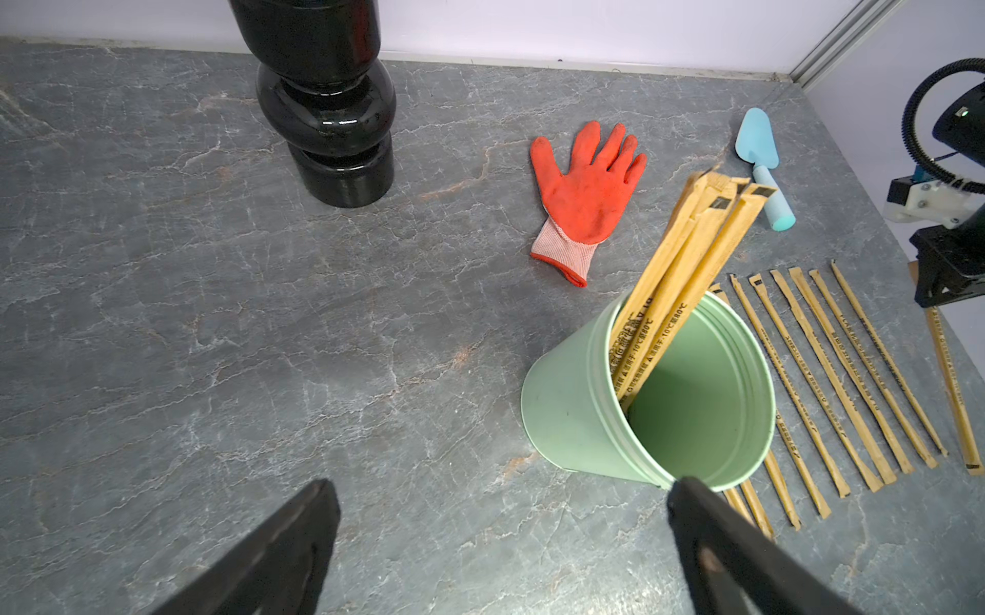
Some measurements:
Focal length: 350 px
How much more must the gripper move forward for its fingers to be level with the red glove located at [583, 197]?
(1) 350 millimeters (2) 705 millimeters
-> (1) 350 millimeters
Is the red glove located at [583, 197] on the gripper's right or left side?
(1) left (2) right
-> (2) right
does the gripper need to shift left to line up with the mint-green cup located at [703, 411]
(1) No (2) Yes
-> (1) No
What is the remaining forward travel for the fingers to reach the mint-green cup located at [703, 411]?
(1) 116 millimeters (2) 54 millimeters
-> (1) 116 millimeters
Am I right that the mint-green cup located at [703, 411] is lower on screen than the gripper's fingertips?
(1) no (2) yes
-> (1) no
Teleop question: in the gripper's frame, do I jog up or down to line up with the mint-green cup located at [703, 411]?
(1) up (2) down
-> (2) down
